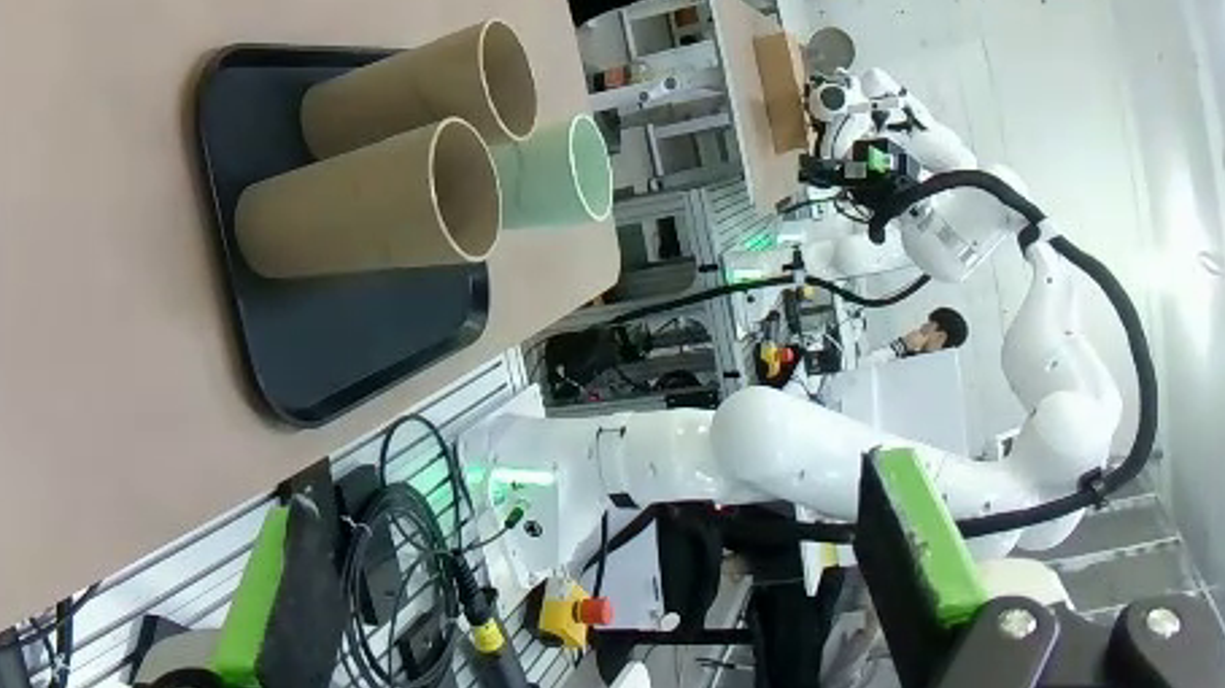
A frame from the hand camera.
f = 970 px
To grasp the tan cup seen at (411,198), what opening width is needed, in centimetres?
7.1cm.

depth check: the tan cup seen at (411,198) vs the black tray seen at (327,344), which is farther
The black tray.

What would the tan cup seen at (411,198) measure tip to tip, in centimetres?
17.2cm.

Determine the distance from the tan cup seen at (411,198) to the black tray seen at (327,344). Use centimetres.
18.5cm.

